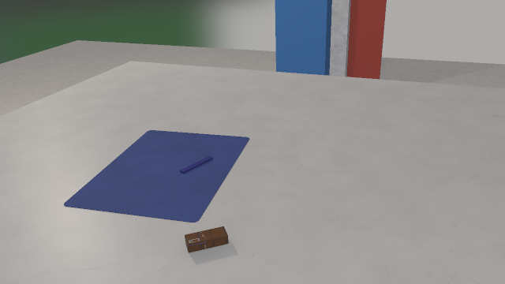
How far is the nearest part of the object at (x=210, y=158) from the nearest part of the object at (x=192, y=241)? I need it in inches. 7
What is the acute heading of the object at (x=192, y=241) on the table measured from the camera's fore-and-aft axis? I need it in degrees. 73
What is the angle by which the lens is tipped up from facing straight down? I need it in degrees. 65
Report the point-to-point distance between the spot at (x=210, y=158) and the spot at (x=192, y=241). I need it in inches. 9
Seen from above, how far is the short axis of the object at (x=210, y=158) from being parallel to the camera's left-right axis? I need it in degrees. 43
